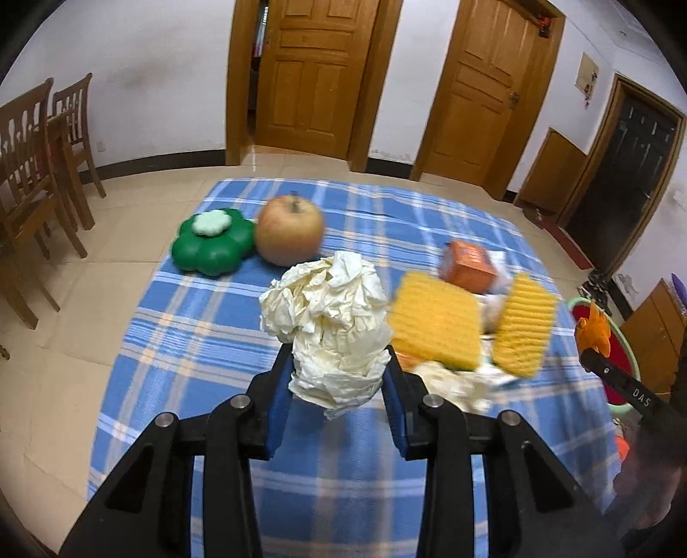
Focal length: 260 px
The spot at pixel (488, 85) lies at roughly 139.9cm from the camera.
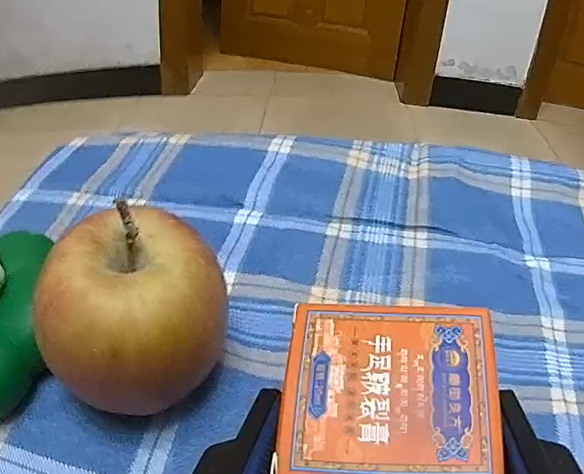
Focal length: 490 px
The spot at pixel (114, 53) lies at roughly 163.5cm from the camera.
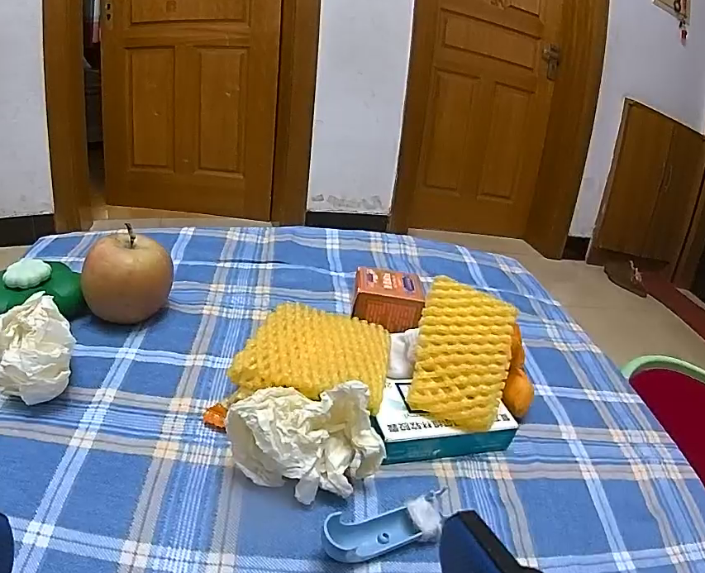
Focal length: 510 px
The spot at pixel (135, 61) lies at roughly 190.0cm from the camera.
